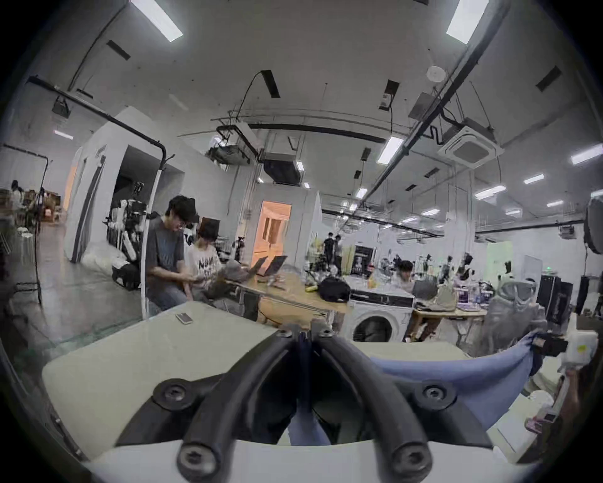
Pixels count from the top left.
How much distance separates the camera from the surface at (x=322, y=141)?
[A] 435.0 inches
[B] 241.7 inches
[B]
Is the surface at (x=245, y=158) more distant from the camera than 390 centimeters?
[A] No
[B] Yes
[B]
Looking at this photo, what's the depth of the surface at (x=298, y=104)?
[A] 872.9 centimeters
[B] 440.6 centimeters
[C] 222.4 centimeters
[B]
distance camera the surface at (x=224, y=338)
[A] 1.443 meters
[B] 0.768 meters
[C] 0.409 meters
[B]
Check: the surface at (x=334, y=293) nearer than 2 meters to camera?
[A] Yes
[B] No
[A]
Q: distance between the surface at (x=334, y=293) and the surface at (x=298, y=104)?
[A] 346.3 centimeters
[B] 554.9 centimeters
[B]
